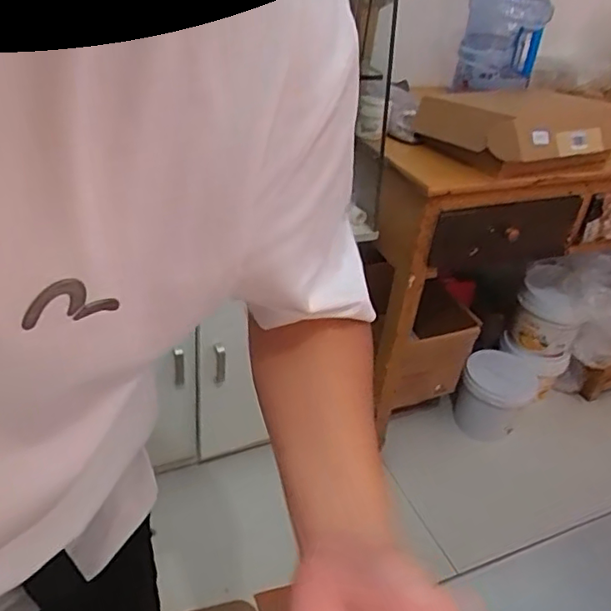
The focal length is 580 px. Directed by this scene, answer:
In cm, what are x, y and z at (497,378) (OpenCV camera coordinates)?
(51.6, 19.8, 154.9)

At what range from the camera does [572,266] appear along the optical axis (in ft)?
4.80

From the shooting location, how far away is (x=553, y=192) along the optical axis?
48.32 inches

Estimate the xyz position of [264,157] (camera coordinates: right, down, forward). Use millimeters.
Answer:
(-17, -62, 247)

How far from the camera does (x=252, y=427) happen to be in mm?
1334

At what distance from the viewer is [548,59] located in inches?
60.59

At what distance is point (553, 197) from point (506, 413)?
58.4cm

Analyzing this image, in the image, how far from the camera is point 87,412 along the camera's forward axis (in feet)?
1.02

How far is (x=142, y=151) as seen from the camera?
0.714 feet

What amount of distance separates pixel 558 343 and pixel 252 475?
876mm

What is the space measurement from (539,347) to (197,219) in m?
1.48

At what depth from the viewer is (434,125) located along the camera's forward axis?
1183mm

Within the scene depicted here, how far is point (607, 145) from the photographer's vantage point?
3.619 feet

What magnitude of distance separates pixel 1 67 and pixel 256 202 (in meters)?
0.11

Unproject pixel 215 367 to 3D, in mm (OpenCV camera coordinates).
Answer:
(-194, 134, 1250)

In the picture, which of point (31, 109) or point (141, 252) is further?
point (141, 252)

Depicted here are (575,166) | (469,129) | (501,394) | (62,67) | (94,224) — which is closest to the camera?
(62,67)

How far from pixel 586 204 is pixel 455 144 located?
308 millimetres

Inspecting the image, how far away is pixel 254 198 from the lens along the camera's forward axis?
0.26 m

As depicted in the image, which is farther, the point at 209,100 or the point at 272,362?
the point at 272,362

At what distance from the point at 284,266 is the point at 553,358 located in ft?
4.71

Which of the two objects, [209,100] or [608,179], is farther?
[608,179]

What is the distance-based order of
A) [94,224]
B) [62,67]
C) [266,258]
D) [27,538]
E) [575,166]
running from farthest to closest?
[575,166]
[27,538]
[266,258]
[94,224]
[62,67]
